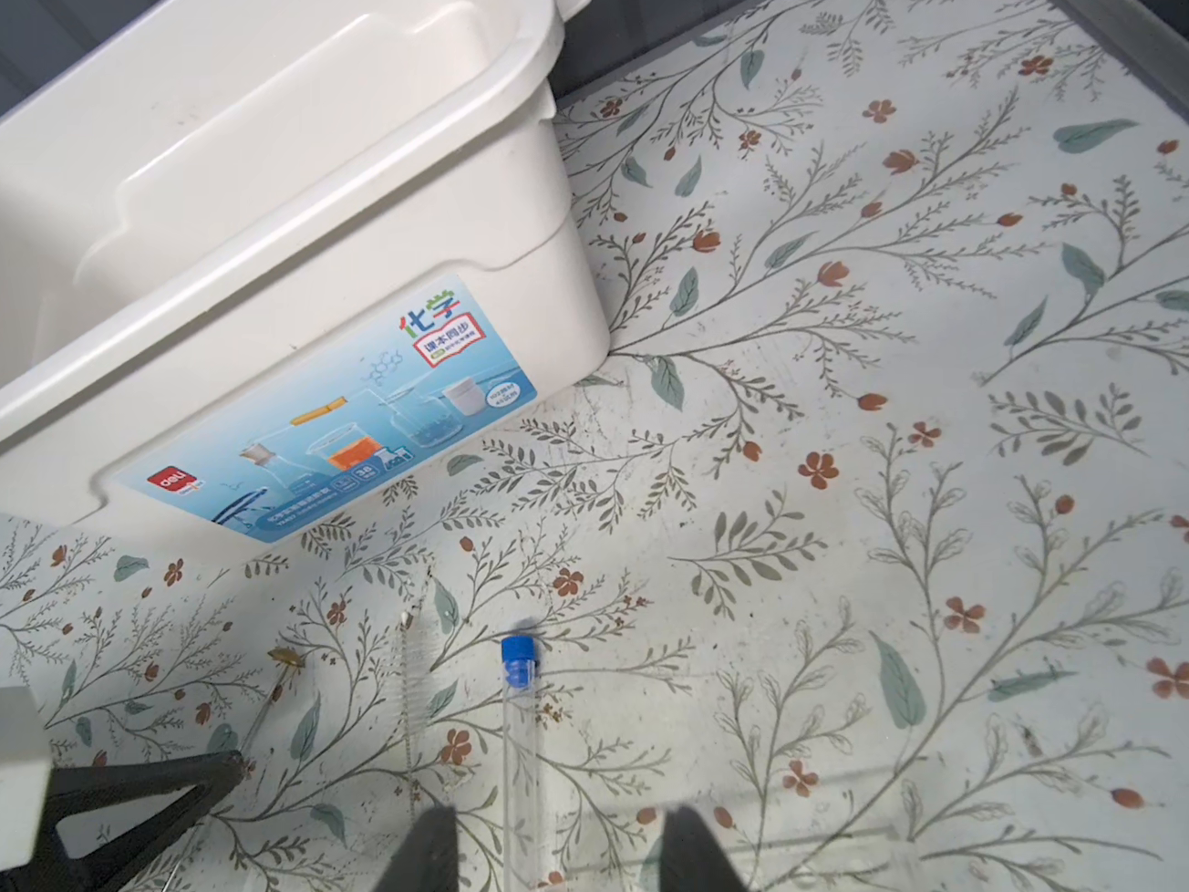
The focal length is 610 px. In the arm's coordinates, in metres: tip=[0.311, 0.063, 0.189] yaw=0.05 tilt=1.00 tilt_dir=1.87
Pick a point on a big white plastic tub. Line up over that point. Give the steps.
Big white plastic tub: pixel (242, 280)
Where the gripper would land: (709, 841)
Offset right in the picture ≈ -0.113 m
Offset up in the picture ≈ 0.156 m
Picture right, in the arm's axes = (cos(yaw), sin(yaw)) = (cos(0.05), sin(0.05)) = (0.999, 0.050)
Picture up, in the arm's axes = (-sin(yaw), cos(yaw)) = (-0.050, 0.999)
Move = offset right × picture right + offset up × picture up = -0.113 × (0.999, 0.050) + 0.156 × (-0.050, 0.999) = (-0.121, 0.150) m
Target = tip + move = (0.311, 0.063) + (-0.121, 0.150) = (0.190, 0.213) m
Distance to move = √((-0.121)² + 0.150²) = 0.193 m
Already lined up (within 0.02 m)? 0.193 ≥ 0.02, so no
